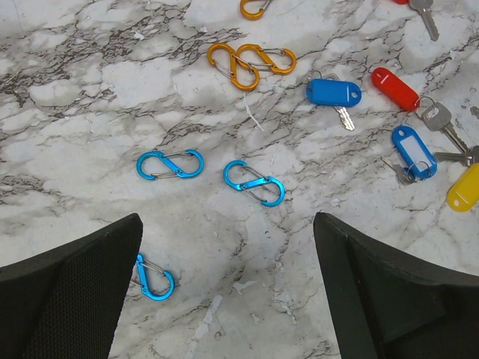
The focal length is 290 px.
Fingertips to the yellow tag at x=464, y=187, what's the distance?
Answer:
approx. 0.213 metres
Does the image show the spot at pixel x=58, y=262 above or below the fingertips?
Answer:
below
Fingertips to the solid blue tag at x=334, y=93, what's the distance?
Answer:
approx. 0.158 metres
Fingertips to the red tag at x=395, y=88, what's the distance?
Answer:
approx. 0.197 metres
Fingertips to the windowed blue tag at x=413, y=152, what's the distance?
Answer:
approx. 0.181 metres
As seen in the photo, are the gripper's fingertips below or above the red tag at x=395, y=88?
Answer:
below
